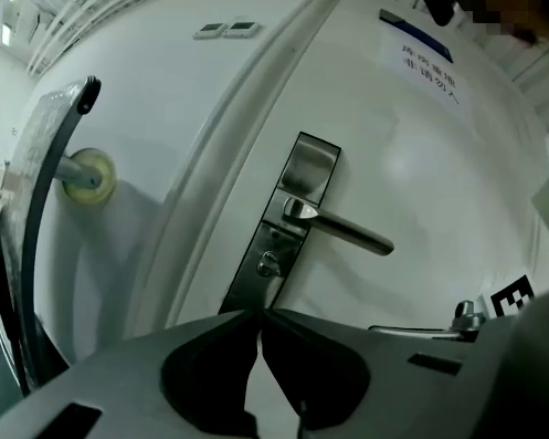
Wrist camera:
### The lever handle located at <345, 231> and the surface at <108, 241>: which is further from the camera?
surface at <108, 241>

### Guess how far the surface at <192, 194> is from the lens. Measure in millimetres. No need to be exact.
253

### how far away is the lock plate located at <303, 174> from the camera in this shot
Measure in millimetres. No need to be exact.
234

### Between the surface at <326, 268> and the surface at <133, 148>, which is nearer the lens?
surface at <326, 268>

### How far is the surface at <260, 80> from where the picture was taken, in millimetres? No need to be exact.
272

